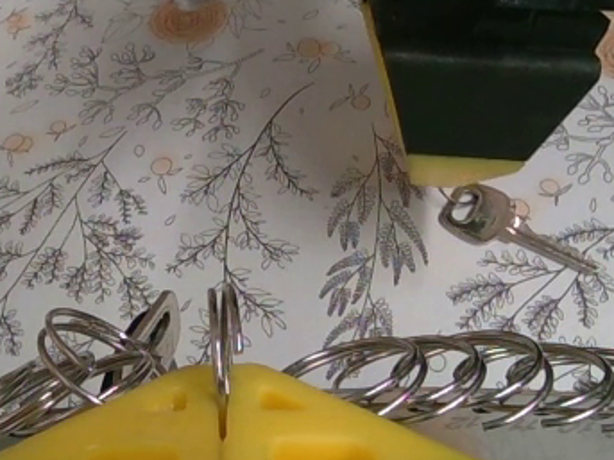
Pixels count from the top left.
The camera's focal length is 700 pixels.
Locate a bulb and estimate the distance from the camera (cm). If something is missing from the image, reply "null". null
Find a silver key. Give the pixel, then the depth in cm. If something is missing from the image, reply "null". <502, 226>, 24.5 centimeters
